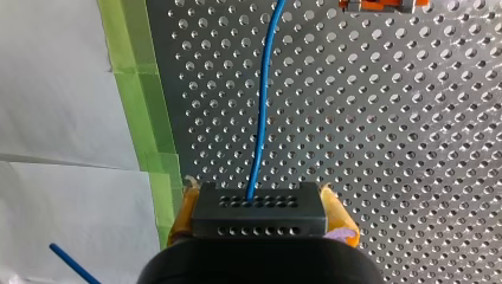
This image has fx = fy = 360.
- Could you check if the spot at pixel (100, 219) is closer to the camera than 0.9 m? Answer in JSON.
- {"answer": true}
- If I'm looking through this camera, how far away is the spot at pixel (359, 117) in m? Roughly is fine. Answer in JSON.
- {"answer_m": 0.36}
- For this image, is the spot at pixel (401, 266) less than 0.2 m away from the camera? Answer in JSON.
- {"answer": false}
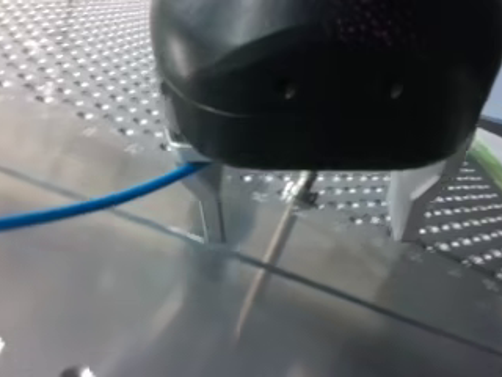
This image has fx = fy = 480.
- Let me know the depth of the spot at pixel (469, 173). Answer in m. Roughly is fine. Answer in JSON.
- {"answer_m": 0.43}
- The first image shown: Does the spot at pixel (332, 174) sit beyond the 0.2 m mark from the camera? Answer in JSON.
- {"answer": true}
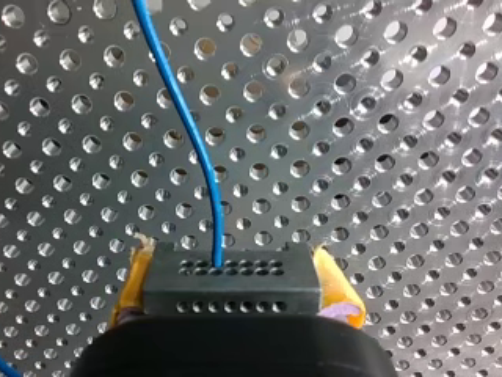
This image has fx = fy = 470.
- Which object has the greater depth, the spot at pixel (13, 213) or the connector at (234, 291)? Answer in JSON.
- {"answer": "spot at pixel (13, 213)"}
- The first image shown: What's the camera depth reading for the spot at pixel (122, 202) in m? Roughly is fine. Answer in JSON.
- {"answer_m": 0.46}
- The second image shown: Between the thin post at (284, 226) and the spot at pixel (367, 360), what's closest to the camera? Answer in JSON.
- {"answer": "spot at pixel (367, 360)"}
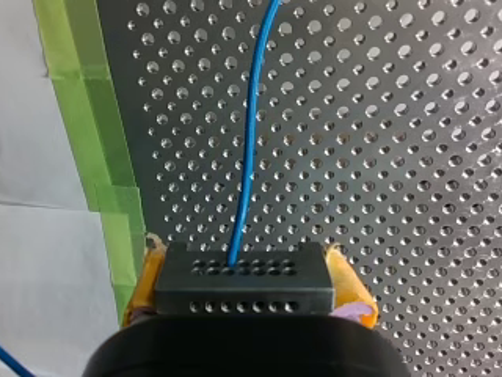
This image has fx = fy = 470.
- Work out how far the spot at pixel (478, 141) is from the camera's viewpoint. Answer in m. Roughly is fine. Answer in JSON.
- {"answer_m": 0.35}
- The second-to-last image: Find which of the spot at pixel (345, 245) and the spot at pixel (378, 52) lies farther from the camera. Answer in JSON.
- {"answer": "spot at pixel (345, 245)"}
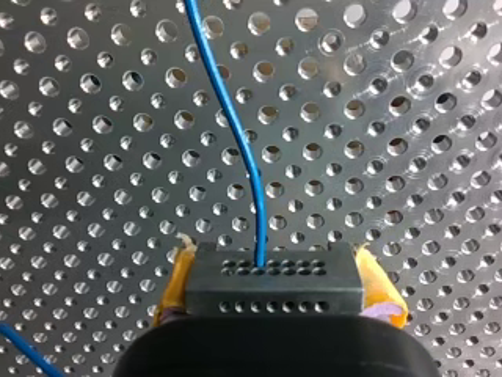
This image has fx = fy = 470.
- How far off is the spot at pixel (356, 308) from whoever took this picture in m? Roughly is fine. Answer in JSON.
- {"answer_m": 0.11}
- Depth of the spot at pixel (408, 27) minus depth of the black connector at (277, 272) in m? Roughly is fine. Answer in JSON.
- {"answer_m": 0.08}
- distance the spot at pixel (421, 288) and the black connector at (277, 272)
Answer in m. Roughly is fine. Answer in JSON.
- {"answer_m": 0.18}
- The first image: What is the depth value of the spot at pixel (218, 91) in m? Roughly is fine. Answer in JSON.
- {"answer_m": 0.37}
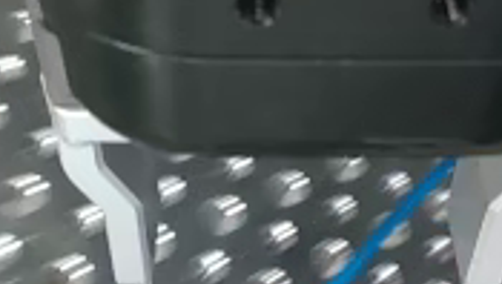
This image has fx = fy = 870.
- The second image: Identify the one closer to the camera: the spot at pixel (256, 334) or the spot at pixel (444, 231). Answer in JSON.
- {"answer": "spot at pixel (256, 334)"}
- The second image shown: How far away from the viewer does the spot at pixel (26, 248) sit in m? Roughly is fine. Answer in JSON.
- {"answer_m": 0.13}
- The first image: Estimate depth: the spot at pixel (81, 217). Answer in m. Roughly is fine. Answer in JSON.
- {"answer_m": 0.49}
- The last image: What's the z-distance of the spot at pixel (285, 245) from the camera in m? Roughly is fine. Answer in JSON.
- {"answer_m": 0.20}
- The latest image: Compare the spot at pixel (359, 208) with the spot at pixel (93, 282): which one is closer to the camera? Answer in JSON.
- {"answer": "spot at pixel (93, 282)"}
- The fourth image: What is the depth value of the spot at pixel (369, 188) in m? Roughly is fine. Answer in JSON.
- {"answer_m": 0.38}
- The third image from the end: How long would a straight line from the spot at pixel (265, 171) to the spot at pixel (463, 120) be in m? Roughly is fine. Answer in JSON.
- {"answer_m": 0.15}
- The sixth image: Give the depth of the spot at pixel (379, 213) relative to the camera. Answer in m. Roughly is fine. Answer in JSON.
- {"answer_m": 0.21}
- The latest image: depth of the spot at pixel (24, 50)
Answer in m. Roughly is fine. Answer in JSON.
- {"answer_m": 0.20}
